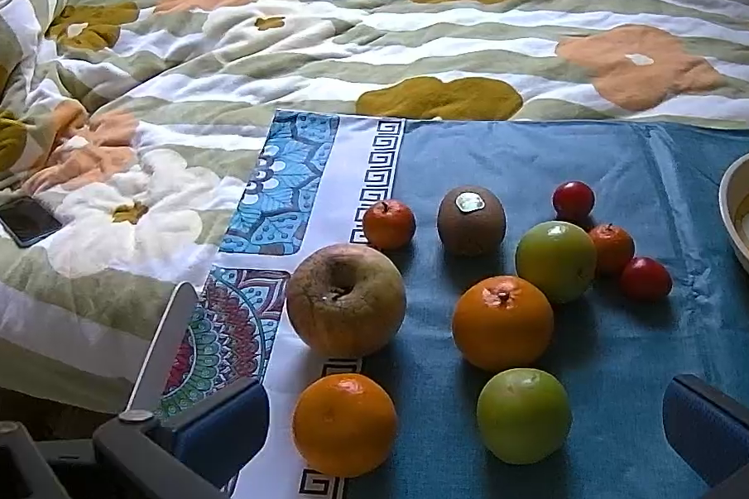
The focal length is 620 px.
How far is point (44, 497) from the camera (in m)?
0.066
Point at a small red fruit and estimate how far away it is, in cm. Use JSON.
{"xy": [644, 280], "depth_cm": 41.2}
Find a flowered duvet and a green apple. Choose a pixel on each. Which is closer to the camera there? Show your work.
Flowered duvet: at (115, 100), depth ≈ 100.3 cm
Green apple: at (525, 418), depth ≈ 31.7 cm
Compare the depths: 31.7 < 100.3
Answer: green apple
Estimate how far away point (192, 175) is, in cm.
84.6
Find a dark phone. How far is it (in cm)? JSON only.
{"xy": [28, 223], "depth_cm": 76.0}
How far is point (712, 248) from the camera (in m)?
0.454
